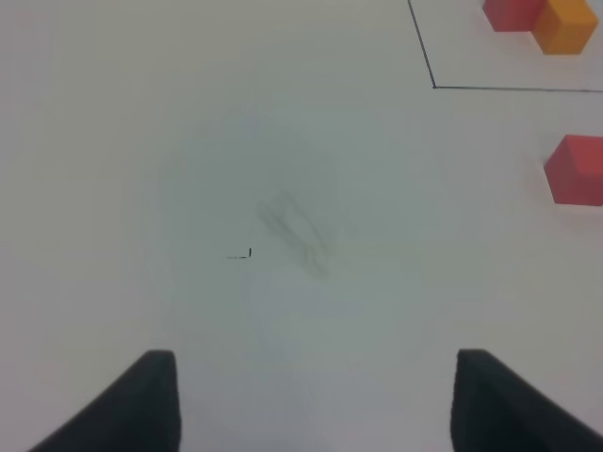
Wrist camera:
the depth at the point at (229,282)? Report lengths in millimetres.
The camera is 388 mm from the point at (229,282).
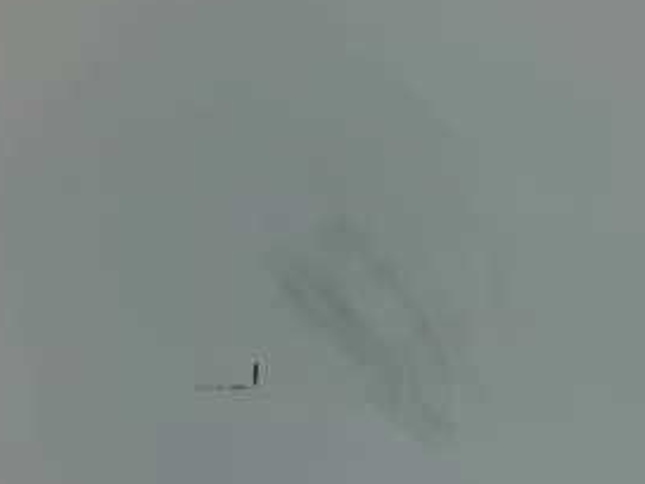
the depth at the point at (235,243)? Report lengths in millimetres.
The camera is 458 mm from the point at (235,243).
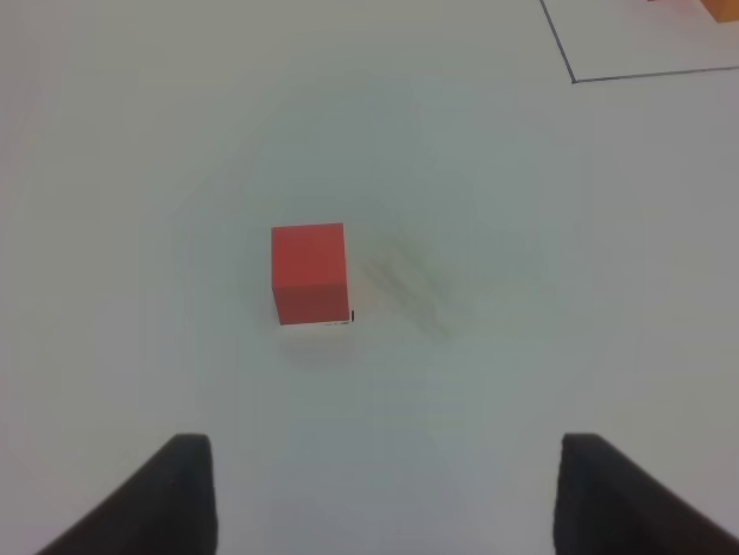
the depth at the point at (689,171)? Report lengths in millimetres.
The camera is 462 mm from the point at (689,171).
